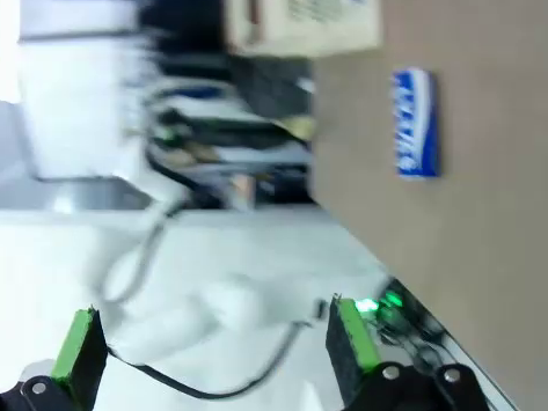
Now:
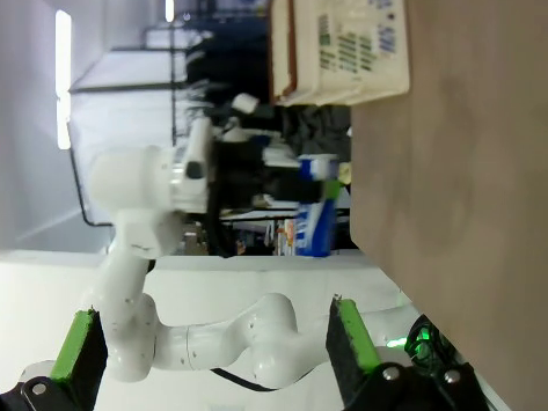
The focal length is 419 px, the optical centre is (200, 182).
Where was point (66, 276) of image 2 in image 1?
[17, 234]
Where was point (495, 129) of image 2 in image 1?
[474, 90]
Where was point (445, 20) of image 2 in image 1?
out of view
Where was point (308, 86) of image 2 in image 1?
[271, 36]
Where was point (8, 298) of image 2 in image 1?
out of view
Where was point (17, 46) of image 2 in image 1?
out of view
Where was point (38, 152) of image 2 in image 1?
out of view
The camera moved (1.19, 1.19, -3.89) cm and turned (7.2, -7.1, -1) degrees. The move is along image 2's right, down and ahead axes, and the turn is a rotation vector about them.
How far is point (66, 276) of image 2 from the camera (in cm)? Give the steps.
In image 1: (17, 234)
Lens distortion: too large to triangulate
Depth by eye ~ 172.5 cm
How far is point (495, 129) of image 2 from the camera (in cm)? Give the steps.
In image 1: (474, 90)
Lens distortion: too large to triangulate
Depth by eye ~ 39.0 cm
